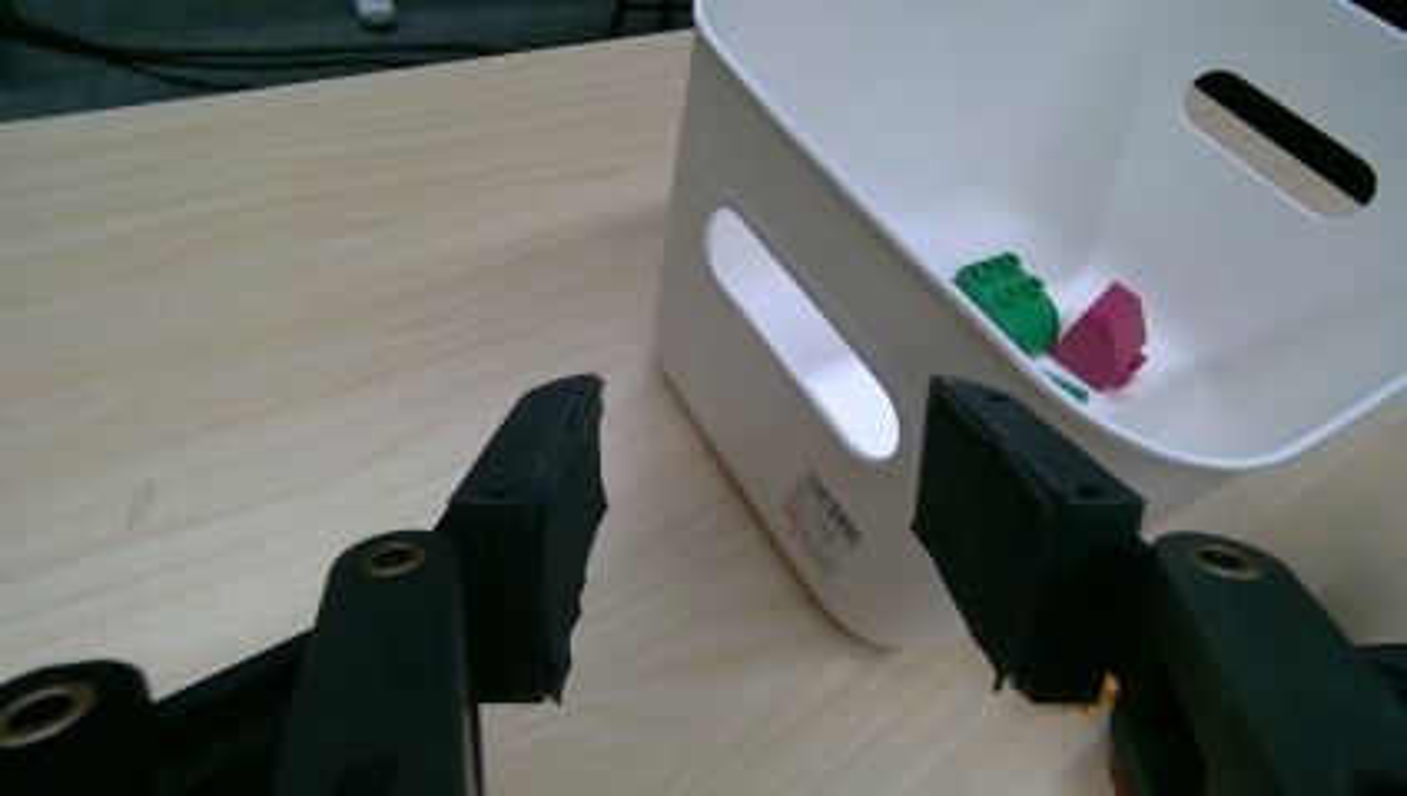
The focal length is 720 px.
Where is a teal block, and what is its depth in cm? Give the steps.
Position in the image: (993, 283)
Opposite edges: (977, 262), (1055, 339)
Size in the image = sqrt((1055 - 977)^2 + (339 - 262)^2) = 110 px
Actual size ≈ 5.0 cm
Depth = focal length * actual size / size in the image = 720 * 5.0 / 110 = 32.7 cm
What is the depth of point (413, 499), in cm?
25.4
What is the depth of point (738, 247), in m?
0.298
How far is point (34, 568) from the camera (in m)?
0.221
